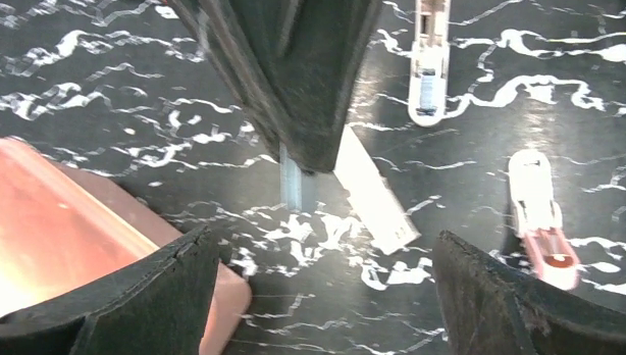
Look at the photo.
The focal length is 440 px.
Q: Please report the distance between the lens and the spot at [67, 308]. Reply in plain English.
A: 3.2 inches, roughly.
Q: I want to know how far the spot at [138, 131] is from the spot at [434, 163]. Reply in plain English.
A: Approximately 10.9 inches.
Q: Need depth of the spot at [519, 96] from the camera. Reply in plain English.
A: 13.5 inches from the camera.
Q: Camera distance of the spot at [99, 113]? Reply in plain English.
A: Estimated at 17.2 inches.
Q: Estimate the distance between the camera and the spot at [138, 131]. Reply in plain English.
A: The camera is 16.7 inches from the spot at [138, 131].
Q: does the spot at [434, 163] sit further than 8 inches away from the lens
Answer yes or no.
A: Yes
